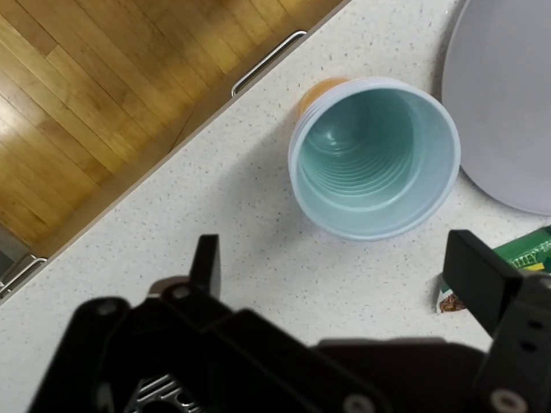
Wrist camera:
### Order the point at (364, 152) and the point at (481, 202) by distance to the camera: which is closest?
point at (364, 152)

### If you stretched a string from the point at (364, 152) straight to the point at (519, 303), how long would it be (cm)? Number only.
24.4

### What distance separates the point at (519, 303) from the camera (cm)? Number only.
10.3

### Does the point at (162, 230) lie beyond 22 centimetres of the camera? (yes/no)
yes

